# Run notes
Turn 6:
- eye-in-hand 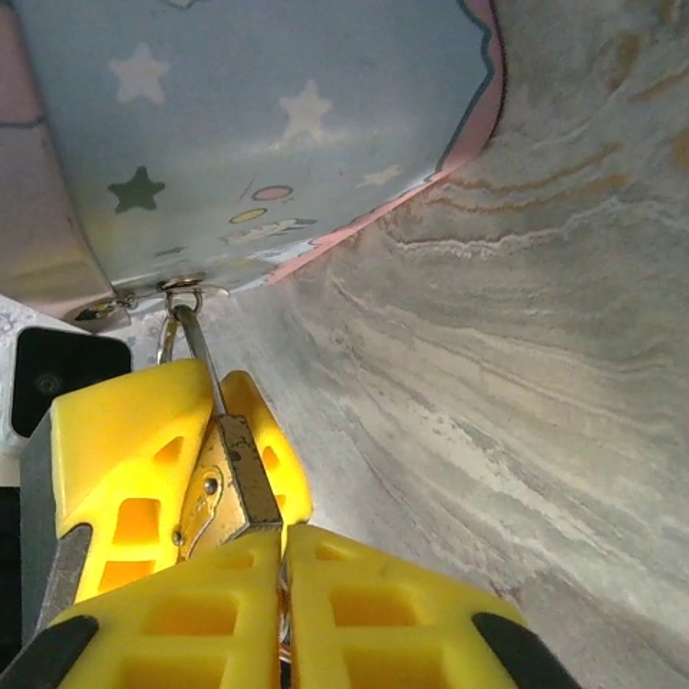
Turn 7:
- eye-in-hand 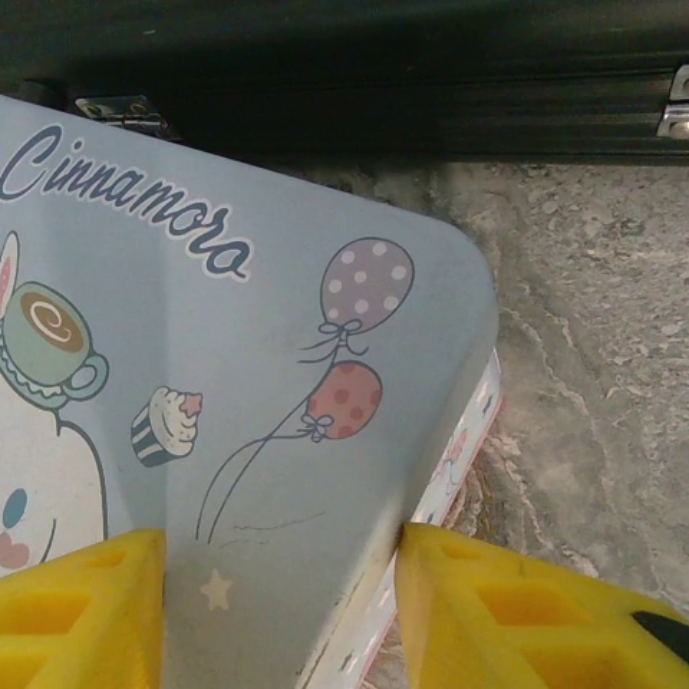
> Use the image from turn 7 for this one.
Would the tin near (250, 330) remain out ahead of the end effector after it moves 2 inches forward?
nope
